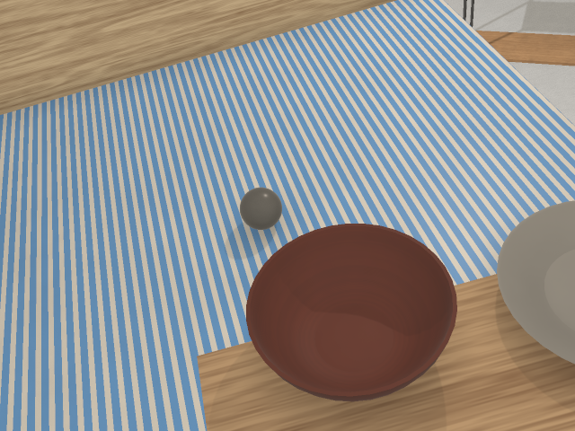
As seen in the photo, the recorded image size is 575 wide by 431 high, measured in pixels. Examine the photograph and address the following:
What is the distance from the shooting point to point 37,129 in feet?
2.553

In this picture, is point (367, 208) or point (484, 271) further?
point (367, 208)

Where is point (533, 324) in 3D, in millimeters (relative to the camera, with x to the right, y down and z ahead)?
(181, 80, 469)

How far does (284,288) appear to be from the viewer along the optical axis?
0.515 m

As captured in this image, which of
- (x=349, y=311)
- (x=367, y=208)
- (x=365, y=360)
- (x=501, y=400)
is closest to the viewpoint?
(x=501, y=400)

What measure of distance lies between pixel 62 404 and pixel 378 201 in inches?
12.91

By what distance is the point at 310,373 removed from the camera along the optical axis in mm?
477

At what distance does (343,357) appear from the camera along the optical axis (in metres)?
0.489

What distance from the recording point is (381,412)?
1.504 ft

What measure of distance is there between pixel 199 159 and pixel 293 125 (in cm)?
11.0

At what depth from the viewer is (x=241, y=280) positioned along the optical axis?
0.563 m

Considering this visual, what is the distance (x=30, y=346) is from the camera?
0.548m

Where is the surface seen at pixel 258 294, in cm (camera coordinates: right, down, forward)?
(-2.3, 6.2, 49.2)

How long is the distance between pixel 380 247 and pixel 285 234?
0.109 m

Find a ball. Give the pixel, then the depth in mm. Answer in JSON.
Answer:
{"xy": [260, 208], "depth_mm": 574}

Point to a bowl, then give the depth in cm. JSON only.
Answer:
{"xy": [351, 312], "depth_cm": 51.8}

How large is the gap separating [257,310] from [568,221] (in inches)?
10.68

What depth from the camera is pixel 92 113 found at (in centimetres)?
78.4

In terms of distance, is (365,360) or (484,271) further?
(484,271)
